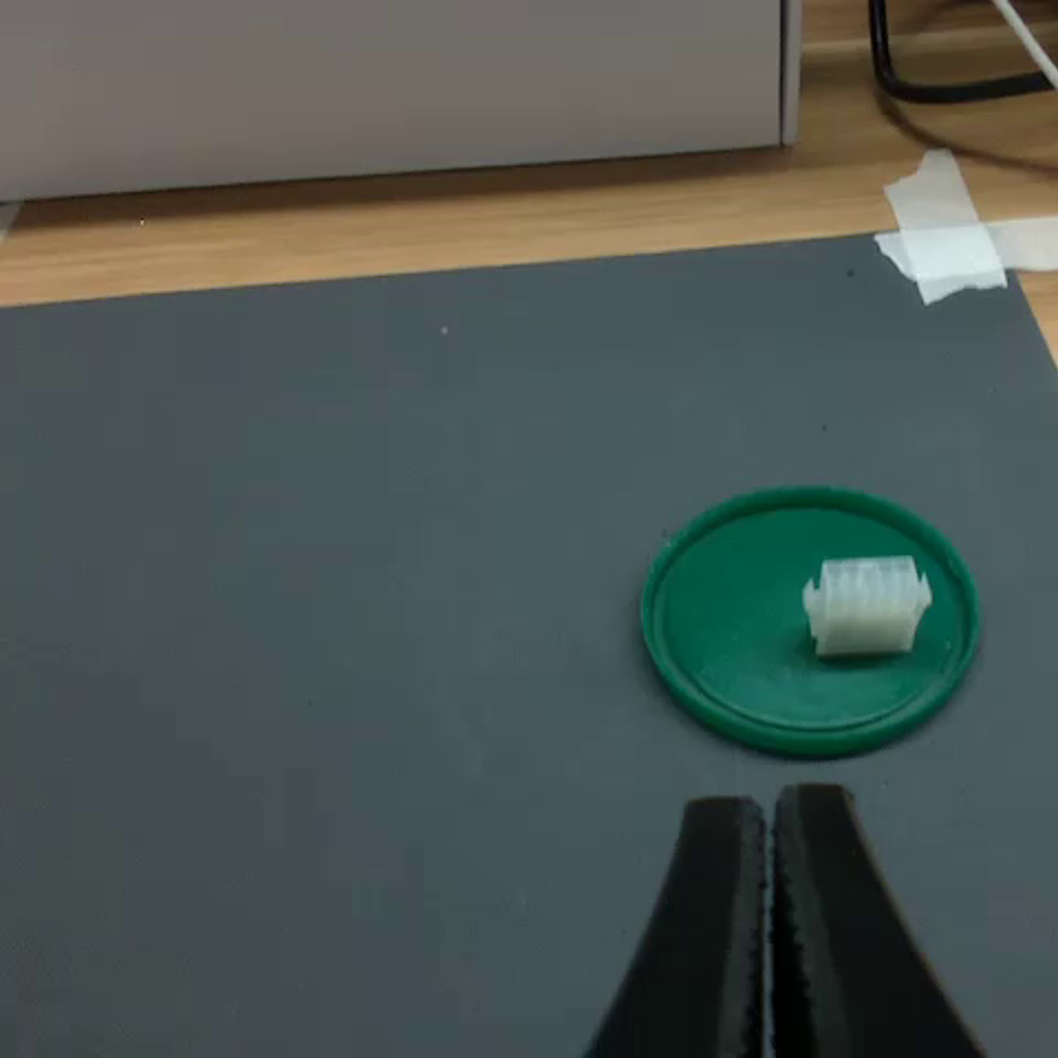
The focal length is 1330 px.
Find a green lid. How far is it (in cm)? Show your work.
Location: (721, 600)
Edges: (642, 621), (977, 621)
Size in the image = 977 - 642 = 335 px
Actual size ~ 8.5 cm
Depth = focal length * actual size / size in the image = 1330 * 8.5 / 335 = 33.7 cm
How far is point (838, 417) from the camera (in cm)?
40.5
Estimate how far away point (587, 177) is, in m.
0.517
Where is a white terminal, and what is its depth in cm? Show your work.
Location: (865, 607)
Edges: (805, 609), (931, 603)
Size in the image = sqrt((931 - 805)**2 + (609 - 603)**2) = 126 px
Actual size ~ 3.1 cm
Depth = focal length * actual size / size in the image = 1330 * 3.1 / 126 = 32.7 cm
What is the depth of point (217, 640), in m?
0.357
